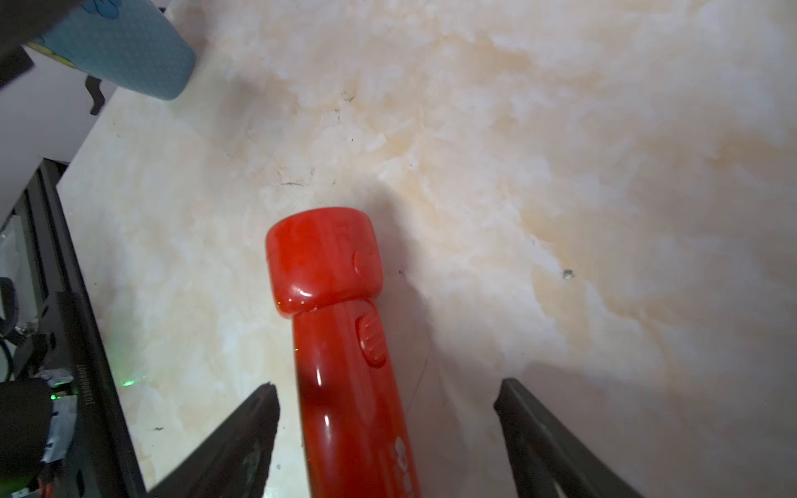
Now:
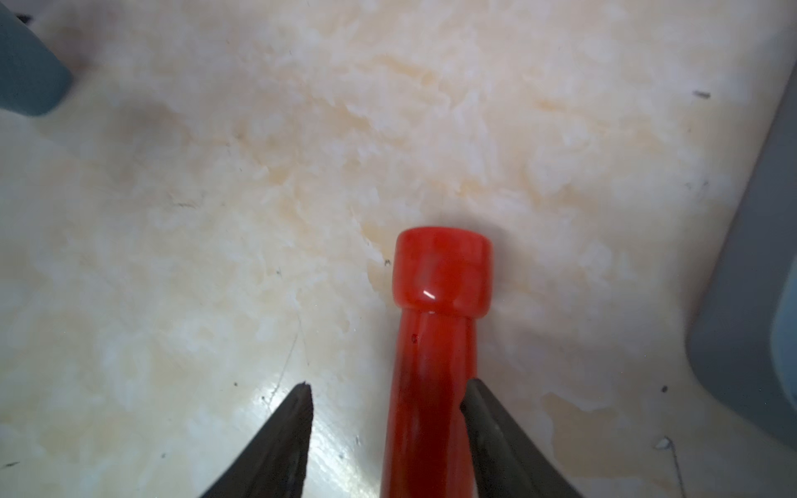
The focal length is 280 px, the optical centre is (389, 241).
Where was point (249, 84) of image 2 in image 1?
[361, 31]
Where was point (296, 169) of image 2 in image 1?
[421, 135]
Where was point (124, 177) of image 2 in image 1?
[238, 155]
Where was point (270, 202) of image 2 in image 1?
[389, 179]
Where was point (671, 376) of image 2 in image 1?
out of view
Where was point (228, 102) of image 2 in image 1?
[337, 58]
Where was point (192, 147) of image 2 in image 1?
[301, 117]
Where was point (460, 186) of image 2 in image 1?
[716, 147]
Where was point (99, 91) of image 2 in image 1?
[216, 66]
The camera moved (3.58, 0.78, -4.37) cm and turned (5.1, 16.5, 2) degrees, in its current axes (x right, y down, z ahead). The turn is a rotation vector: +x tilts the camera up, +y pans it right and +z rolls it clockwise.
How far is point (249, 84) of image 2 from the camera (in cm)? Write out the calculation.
In image 1: (361, 31)
Lens distortion: small, but non-square pixels can throw off triangulation
Depth: about 21.5 cm
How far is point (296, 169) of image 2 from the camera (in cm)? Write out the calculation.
In image 1: (421, 135)
Lens distortion: small
With the camera's turn undone = (421, 135) rotated by (-5.1, -16.5, -2) degrees = (337, 162)
Shift in x = 337 - 296 = 41 px
Pixels from centre = 337 - 389 = -52 px
Depth = (focal length * move right - pixels from centre * move ahead) / shift = (280 * 3.58 - (-52) * (-4.37)) / 41 = (1002.4 - 227.24) / 41 = 775.16 / 41 = 18.9 cm
